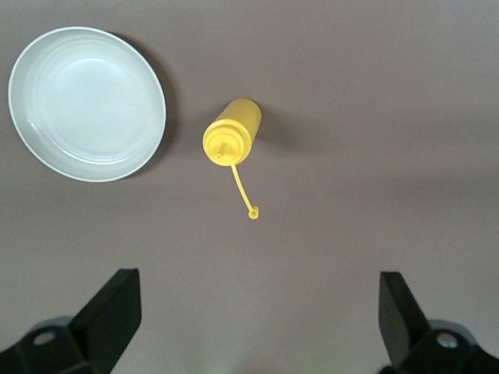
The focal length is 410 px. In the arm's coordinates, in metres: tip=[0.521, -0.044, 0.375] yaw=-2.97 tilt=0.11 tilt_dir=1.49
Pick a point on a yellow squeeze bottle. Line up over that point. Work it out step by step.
Yellow squeeze bottle: at (229, 134)
Going straight down, the gripper lands at: (286, 113)
Gap right in the image ~ -0.050 m
Gap up in the image ~ 0.007 m (as if seen from straight overhead; perspective puts the point's pixel below the landing spot)
Image right, in the arm's axes = (cos(yaw), sin(yaw)) = (cos(-2.97), sin(-2.97)) = (-0.985, -0.171)
Image up, in the arm's axes = (-sin(yaw), cos(yaw)) = (0.171, -0.985)
Move = gap right * image right + gap up * image up = -0.050 * (-0.985, -0.171) + 0.007 * (0.171, -0.985) = (0.050, 0.002) m
Target = tip + move = (0.521, -0.044) + (0.050, 0.002) = (0.571, -0.042) m
Distance to move = sqrt(0.050**2 + 0.002**2) = 0.050 m
Already lined up (within 0.02 m)? 0.050 >= 0.02, so no
